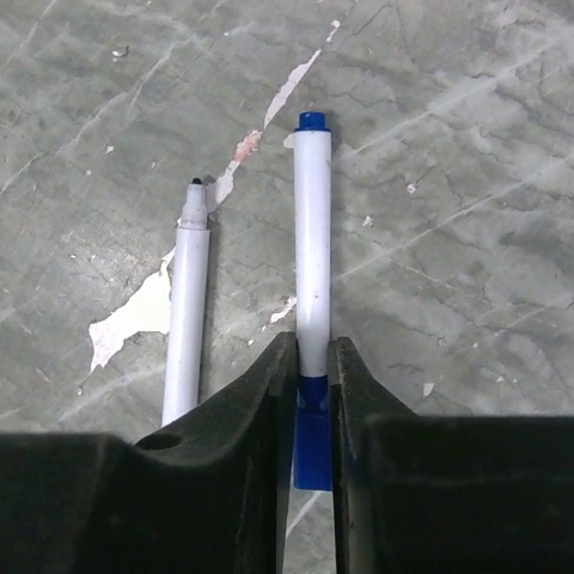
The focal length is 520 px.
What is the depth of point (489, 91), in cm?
13.9
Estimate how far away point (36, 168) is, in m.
0.151
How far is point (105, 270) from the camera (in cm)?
15.5
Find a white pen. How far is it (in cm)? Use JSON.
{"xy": [193, 224], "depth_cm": 14.3}
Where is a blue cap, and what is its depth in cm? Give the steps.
Pixel: (312, 441)
Opposite edges: (312, 378), (312, 489)
Size in pixels = 489 − 378 = 111 px
Real size ≈ 3.4 cm
Distance from the camera = focal length × real size ÷ size in pixels = 520 × 3.4 ÷ 111 = 15.9 cm
